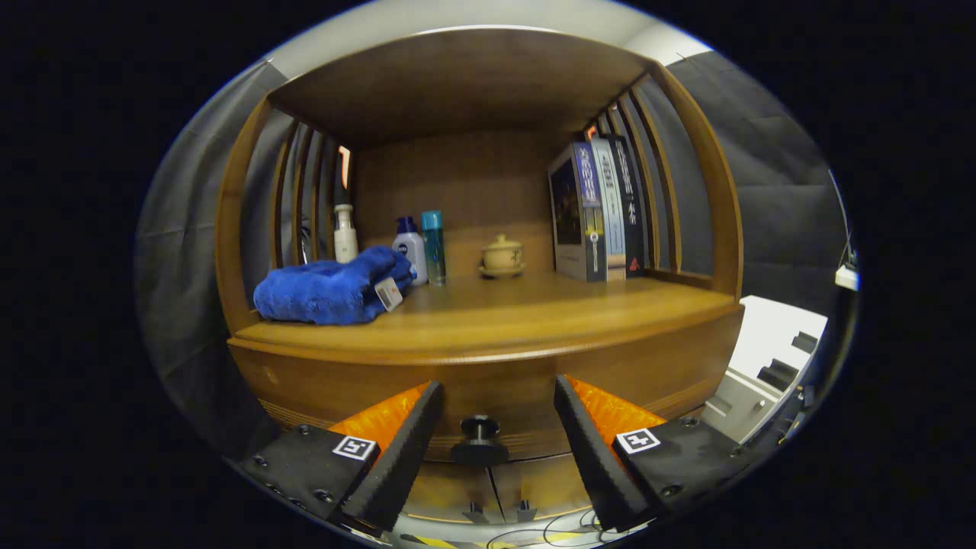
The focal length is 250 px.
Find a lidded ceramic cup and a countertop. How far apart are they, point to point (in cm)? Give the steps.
Lidded ceramic cup: at (502, 257), depth ≈ 44.7 cm
Countertop: at (496, 316), depth ≈ 22.9 cm
Offset in the image plane ≈ 9.1 cm
Depth offset = 44.7 - 22.9 = 21.8 cm
Total distance = √(offset in the image plane² + depth offset²) = √(9.1² + 21.8²) = 23.6 cm
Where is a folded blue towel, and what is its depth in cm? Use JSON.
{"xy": [328, 290], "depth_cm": 20.3}
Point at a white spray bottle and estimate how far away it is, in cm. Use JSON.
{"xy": [345, 235], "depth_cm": 41.4}
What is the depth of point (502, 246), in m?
0.440
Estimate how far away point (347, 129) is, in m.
0.348
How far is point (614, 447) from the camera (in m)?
0.063
